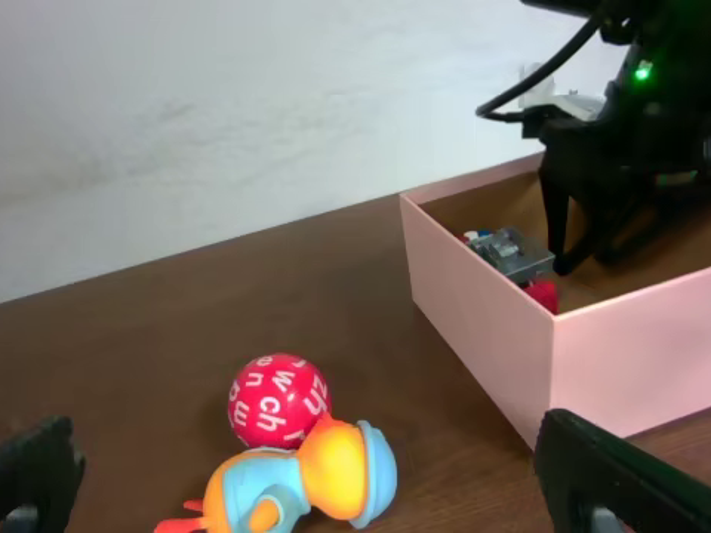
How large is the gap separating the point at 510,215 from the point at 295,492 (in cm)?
27.9

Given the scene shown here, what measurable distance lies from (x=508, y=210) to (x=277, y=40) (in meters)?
0.33

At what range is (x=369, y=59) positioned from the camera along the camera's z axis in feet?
1.89

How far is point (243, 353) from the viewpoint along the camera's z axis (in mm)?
412

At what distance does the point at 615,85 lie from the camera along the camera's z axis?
29.0cm

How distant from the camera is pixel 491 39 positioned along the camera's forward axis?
0.60 meters

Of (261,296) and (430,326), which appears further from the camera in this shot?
(261,296)

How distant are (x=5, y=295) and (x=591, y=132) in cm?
67.2

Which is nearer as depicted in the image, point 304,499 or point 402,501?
point 304,499

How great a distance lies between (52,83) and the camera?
498 millimetres

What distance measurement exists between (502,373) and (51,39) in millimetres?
545

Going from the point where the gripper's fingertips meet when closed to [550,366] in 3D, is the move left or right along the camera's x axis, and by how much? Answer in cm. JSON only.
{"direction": "right", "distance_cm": 10.3}

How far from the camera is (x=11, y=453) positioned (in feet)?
0.23

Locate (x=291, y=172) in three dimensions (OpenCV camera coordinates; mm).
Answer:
(-83, -120, 612)

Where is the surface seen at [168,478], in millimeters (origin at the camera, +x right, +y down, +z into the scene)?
(-125, 141, 308)

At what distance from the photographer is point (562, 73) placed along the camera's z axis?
650 mm

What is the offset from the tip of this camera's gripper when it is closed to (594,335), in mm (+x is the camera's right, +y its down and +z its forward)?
(121, -2, 140)

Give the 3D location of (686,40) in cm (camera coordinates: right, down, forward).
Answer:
(16.3, -11.2, 25.1)

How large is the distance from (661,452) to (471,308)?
0.12 meters

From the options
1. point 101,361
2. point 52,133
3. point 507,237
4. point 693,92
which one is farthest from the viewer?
point 52,133

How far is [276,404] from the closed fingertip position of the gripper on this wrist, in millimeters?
198

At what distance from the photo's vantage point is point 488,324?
0.958 ft

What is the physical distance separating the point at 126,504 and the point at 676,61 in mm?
405

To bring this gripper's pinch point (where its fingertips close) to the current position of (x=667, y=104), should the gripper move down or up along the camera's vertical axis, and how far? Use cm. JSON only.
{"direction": "up", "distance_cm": 12.0}

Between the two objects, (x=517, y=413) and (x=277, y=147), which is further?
(x=277, y=147)

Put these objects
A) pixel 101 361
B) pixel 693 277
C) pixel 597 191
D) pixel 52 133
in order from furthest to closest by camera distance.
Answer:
pixel 52 133
pixel 101 361
pixel 597 191
pixel 693 277

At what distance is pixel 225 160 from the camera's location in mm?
584
